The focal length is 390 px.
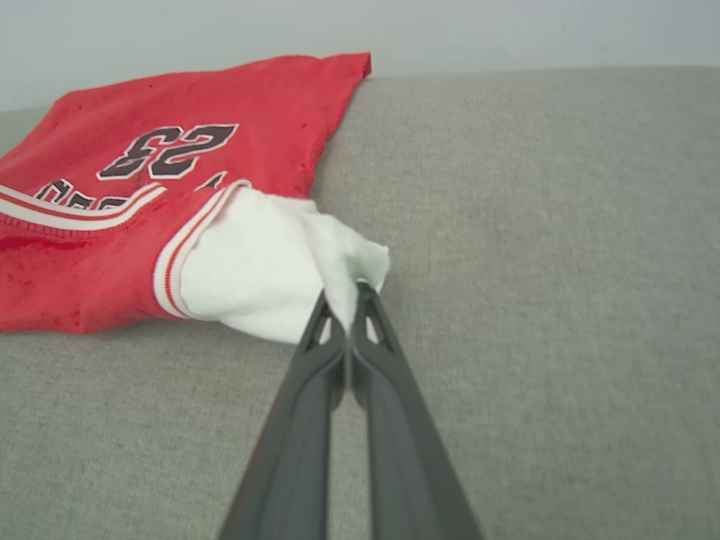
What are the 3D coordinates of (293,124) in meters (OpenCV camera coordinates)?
(-0.052, -0.113, 0.294)

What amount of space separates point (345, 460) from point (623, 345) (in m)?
0.13

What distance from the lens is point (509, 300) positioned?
0.19m

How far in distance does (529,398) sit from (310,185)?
179 millimetres

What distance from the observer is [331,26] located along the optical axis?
49.5 centimetres

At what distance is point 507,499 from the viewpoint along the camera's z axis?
147mm

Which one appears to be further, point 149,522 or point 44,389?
point 44,389

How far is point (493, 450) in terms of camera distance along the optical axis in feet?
0.51

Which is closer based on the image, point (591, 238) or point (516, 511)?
point (516, 511)

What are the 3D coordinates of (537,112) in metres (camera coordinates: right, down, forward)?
(0.133, -0.118, 0.289)

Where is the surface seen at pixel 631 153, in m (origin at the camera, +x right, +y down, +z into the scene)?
(0.175, -0.075, 0.249)

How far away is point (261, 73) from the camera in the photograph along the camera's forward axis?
1.172 feet

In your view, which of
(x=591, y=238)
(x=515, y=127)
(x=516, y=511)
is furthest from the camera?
(x=515, y=127)

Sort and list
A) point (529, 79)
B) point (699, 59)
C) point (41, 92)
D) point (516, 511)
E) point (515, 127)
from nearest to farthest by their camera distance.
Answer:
point (516, 511) < point (515, 127) < point (529, 79) < point (699, 59) < point (41, 92)

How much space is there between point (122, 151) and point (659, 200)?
385 mm

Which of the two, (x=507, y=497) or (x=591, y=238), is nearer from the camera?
(x=507, y=497)

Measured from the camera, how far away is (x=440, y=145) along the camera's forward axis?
273 mm

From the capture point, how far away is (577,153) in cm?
25.4

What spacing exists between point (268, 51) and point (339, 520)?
1.871ft

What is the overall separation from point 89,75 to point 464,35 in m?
0.59

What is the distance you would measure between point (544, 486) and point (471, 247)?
0.12 m

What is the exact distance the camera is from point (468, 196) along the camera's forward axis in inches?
9.36

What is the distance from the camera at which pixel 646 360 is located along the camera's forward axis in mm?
170
